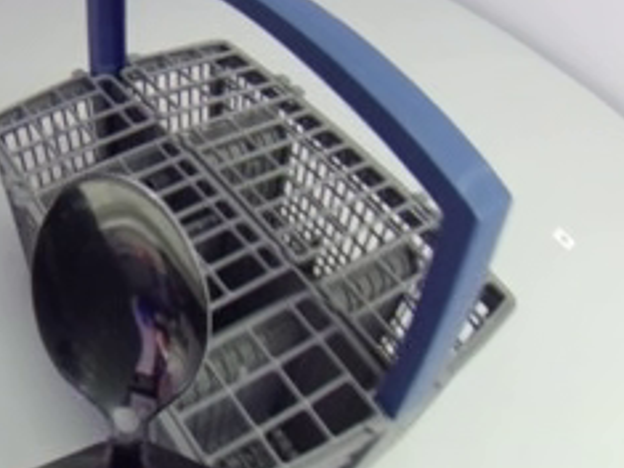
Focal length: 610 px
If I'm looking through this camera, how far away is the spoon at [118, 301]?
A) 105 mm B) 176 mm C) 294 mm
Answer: A) 105 mm
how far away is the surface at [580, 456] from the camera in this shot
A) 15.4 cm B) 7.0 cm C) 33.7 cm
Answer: C) 33.7 cm
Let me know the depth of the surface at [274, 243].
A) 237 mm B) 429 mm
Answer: A) 237 mm
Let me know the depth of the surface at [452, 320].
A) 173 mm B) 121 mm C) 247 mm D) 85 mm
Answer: A) 173 mm
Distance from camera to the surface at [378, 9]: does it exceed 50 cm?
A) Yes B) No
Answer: A) Yes
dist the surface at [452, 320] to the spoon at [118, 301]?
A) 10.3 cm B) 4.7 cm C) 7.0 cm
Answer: A) 10.3 cm
